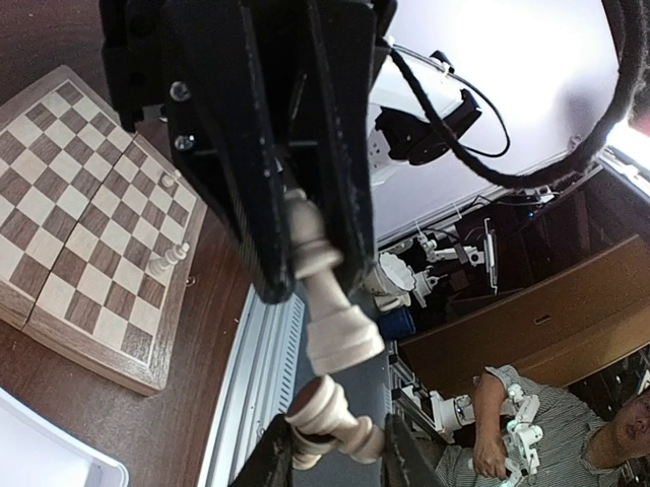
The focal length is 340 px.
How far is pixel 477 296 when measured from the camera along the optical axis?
10.858 ft

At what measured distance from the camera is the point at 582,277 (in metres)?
2.430

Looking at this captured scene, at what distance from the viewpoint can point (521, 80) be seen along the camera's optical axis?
65.0cm

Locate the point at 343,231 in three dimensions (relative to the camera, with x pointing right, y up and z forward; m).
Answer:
(0.002, 0.005, 0.076)

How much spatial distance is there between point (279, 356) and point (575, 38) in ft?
3.069

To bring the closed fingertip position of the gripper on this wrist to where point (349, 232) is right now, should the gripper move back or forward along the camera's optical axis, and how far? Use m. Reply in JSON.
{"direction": "back", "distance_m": 0.018}

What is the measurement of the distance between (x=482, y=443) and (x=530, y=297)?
2.319 metres

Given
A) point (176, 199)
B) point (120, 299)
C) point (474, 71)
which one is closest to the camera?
point (120, 299)

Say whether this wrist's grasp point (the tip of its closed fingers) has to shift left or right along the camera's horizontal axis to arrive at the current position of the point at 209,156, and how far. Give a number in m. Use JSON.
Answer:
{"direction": "left", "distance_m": 0.041}

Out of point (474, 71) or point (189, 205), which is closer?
point (189, 205)

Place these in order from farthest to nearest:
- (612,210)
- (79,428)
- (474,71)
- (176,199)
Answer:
(612,210) → (474,71) → (176,199) → (79,428)

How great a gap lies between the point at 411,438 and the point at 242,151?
0.077 meters

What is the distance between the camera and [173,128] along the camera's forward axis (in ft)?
0.314

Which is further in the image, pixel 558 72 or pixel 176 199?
pixel 558 72

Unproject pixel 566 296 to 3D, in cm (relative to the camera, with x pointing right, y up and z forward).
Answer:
(196.3, -36.7, 243.5)

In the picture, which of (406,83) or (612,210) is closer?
(406,83)

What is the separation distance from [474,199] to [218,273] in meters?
0.660

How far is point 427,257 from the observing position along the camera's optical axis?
142.9cm

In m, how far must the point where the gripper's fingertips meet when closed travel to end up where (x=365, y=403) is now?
0.632

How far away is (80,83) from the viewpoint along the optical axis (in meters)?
0.306

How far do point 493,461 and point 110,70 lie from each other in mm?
957

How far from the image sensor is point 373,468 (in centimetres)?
6.5

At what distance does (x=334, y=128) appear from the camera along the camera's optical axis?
0.244 ft

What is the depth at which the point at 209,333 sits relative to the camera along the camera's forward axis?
0.397m

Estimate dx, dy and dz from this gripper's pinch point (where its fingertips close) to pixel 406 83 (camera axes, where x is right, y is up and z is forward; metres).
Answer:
(0.061, 0.200, 0.175)

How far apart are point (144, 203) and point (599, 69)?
997mm

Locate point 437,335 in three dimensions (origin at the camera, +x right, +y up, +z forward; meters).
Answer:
(0.935, -0.745, 2.965)
